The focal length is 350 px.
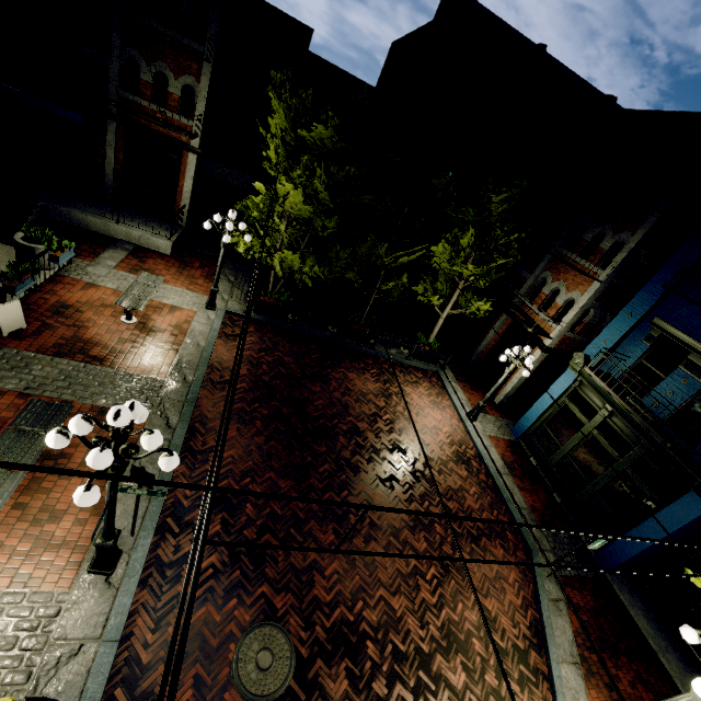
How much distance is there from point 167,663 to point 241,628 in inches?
218

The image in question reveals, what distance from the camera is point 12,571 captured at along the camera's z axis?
5348mm

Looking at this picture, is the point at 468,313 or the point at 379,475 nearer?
the point at 379,475

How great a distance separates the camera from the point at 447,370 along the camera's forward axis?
1670cm

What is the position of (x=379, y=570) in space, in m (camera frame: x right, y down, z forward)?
(0.65, 4.88, 7.79)

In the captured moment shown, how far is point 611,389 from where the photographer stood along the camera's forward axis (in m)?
10.3

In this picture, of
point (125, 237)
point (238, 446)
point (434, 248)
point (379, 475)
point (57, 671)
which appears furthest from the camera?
point (125, 237)

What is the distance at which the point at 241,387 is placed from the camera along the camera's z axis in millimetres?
10547

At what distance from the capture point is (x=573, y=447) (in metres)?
12.2

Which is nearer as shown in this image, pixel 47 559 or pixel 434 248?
pixel 47 559

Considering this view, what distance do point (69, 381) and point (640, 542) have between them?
50.2 feet

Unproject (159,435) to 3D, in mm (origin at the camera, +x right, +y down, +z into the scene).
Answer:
(-2337, 1038, 4285)

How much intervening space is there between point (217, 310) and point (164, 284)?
2.16 m

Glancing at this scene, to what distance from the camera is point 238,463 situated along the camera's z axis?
8461 millimetres

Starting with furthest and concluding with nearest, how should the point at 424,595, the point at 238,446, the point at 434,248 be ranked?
1. the point at 434,248
2. the point at 238,446
3. the point at 424,595

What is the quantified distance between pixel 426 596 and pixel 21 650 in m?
6.97

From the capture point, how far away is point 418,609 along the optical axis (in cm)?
746

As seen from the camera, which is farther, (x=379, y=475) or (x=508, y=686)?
(x=379, y=475)

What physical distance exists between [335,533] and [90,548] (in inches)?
183

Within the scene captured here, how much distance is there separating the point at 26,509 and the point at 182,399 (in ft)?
11.9

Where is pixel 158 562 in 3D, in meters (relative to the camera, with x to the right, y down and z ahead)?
(-3.44, 3.79, 6.27)

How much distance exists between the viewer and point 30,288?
9.82 metres

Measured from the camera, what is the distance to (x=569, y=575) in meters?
9.68
